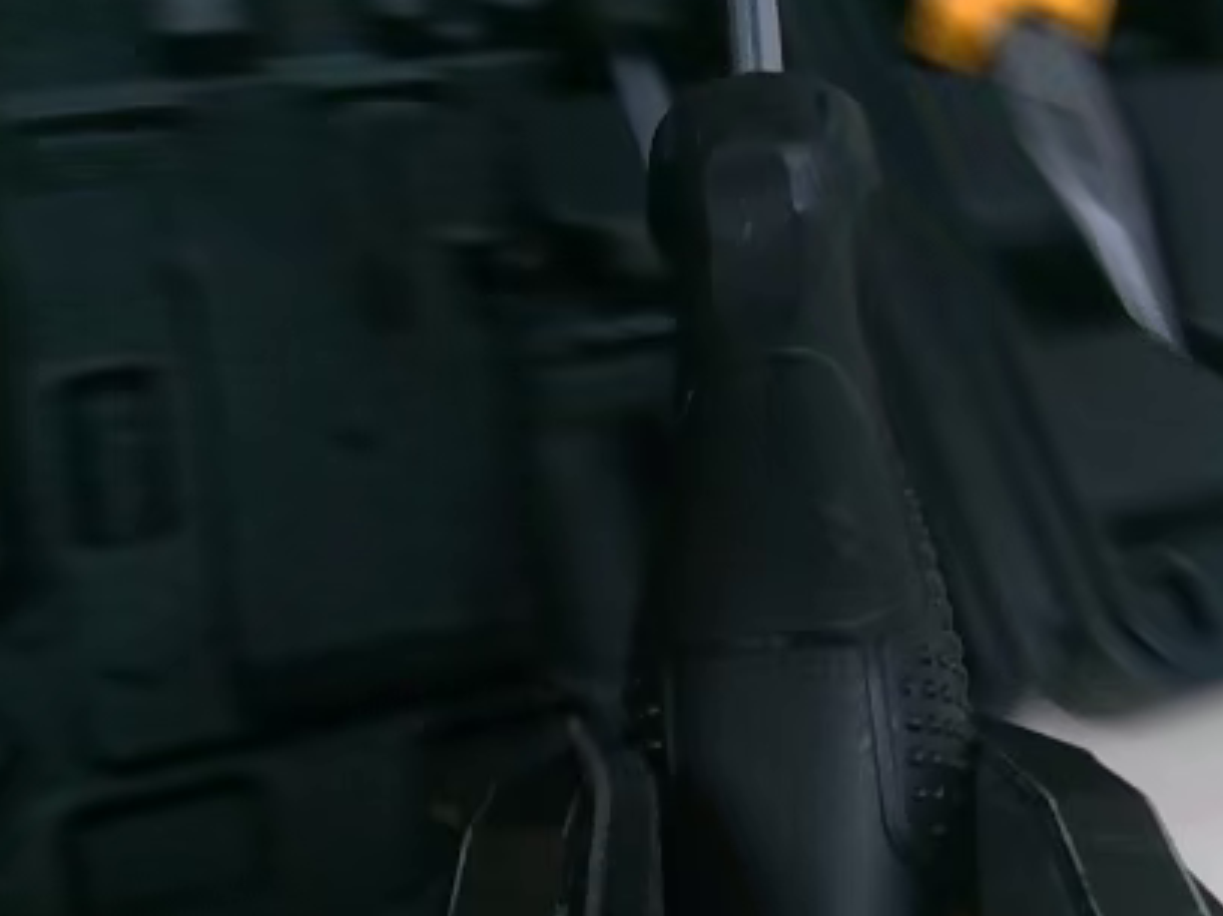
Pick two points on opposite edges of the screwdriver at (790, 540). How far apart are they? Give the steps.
Actual span ≈ 2.1 cm
Endpoints: (662, 548), (923, 533)
Span in pixels = √((923 - 662)² + (548 - 533)²) = 261 px
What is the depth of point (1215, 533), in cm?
16.9
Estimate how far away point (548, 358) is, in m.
0.167
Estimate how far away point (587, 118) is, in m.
0.184
